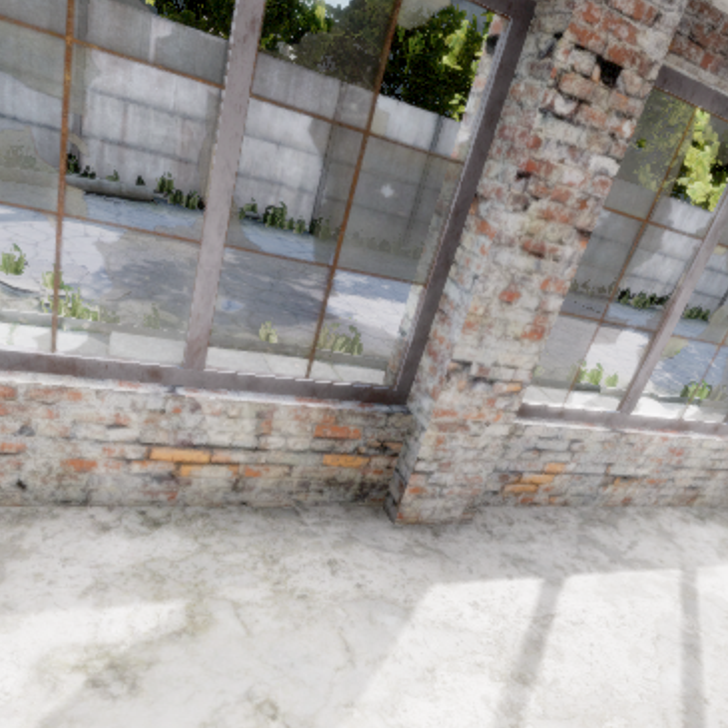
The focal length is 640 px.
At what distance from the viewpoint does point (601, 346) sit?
51.5 ft

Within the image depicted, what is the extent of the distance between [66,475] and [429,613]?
2.02m

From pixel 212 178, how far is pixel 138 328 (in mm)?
5915

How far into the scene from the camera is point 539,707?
9.34 feet

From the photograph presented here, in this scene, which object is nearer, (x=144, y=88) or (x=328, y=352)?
(x=328, y=352)

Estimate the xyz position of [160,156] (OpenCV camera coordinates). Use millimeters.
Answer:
(-4869, -4875, 16725)

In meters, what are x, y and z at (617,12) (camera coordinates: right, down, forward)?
(1.17, -1.58, 3.08)

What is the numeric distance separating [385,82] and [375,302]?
35.2ft

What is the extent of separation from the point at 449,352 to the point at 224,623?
1.85 metres

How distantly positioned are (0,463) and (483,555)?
107 inches

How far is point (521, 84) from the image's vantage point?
3302mm

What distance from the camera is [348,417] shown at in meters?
3.76

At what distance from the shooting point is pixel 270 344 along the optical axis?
9324 mm

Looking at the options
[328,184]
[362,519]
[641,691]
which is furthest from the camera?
[328,184]

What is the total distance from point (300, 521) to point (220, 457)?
2.03ft

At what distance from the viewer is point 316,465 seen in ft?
12.6

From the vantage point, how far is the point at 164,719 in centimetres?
237

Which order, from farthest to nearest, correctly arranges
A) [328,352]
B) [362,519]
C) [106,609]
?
[328,352] > [362,519] > [106,609]

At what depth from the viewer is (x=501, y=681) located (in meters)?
2.95

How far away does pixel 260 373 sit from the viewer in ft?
11.9

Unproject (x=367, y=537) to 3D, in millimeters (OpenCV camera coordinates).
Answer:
(28, 1073, 3795)

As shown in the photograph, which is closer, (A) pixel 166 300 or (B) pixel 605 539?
(B) pixel 605 539
